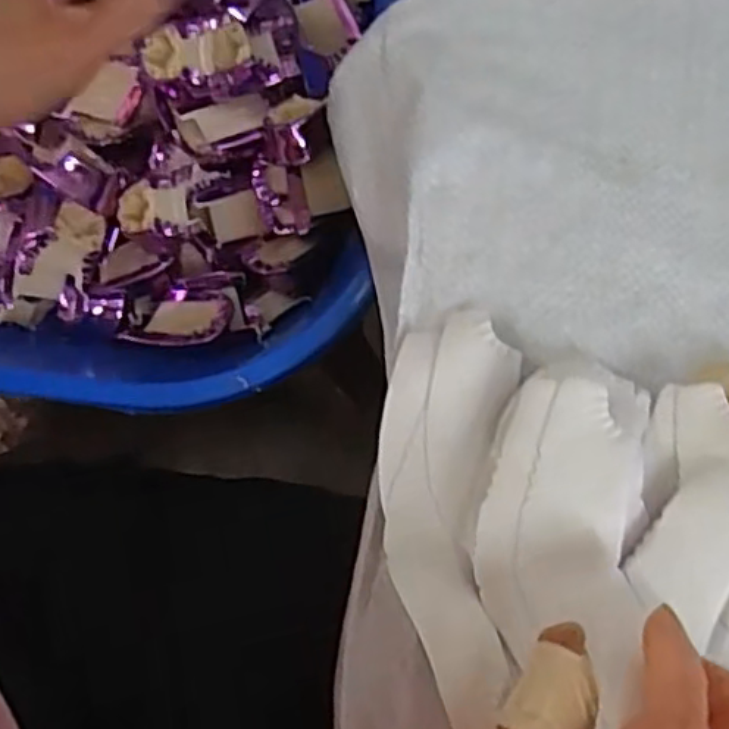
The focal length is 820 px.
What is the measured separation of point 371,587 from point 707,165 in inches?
7.75

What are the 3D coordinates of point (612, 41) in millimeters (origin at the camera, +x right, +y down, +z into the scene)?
(95, -124, 307)

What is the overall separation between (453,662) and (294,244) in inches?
11.18

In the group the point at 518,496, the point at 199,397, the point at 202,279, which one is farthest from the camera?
the point at 202,279

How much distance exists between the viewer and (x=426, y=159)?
300 millimetres

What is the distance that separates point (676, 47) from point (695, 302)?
10.0cm

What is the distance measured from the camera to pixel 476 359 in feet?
0.91

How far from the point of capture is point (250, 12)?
0.46 meters

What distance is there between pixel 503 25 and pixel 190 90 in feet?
0.65

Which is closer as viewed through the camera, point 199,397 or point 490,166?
point 490,166

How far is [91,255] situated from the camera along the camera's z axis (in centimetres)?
44.6

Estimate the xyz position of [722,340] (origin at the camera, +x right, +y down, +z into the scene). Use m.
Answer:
(0.129, -0.009, 0.287)

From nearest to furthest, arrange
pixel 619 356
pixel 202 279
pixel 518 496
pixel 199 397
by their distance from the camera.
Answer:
pixel 518 496, pixel 619 356, pixel 199 397, pixel 202 279

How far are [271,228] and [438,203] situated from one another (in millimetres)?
192

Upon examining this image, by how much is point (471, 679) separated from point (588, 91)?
0.697ft

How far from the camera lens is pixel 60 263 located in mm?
432

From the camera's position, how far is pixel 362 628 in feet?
0.93

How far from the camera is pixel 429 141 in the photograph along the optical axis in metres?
0.30

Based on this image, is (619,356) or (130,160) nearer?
(619,356)

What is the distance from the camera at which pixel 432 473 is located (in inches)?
10.56

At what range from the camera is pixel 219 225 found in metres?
0.47

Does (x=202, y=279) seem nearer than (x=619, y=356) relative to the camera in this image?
No

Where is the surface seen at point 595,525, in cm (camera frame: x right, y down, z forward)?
(6.9, 4.7, 23.9)
